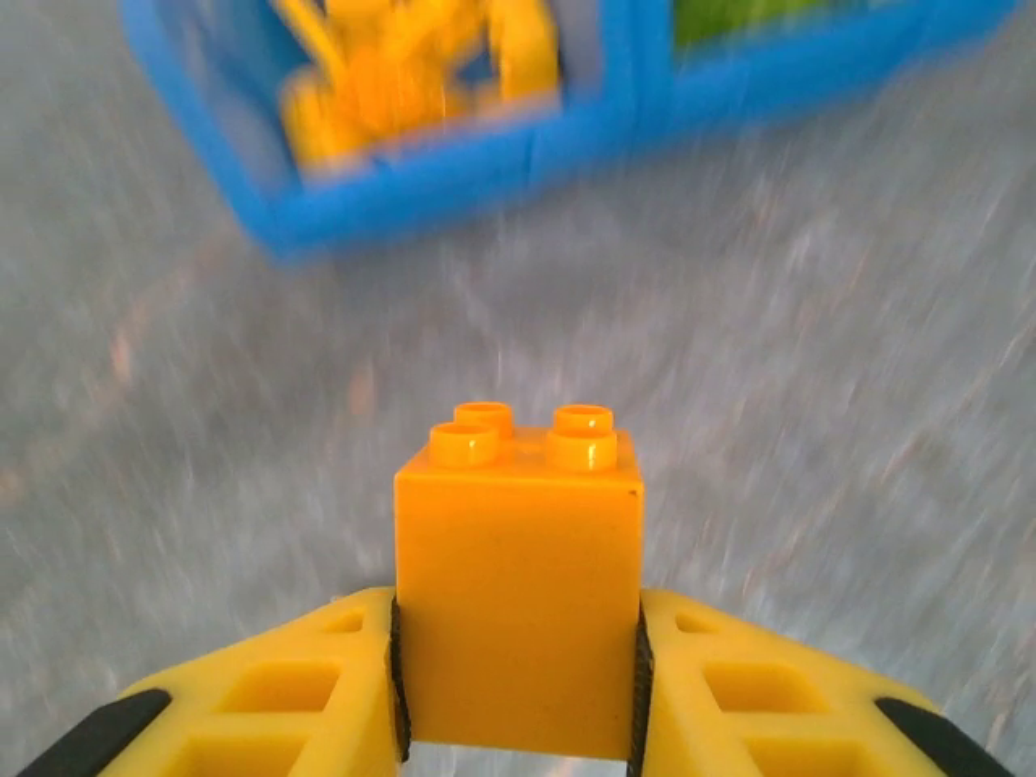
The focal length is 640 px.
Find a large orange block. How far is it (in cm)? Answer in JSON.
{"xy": [520, 522], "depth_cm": 8.3}
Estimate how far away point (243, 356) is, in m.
0.283
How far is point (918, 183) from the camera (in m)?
0.278
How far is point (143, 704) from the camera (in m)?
0.060
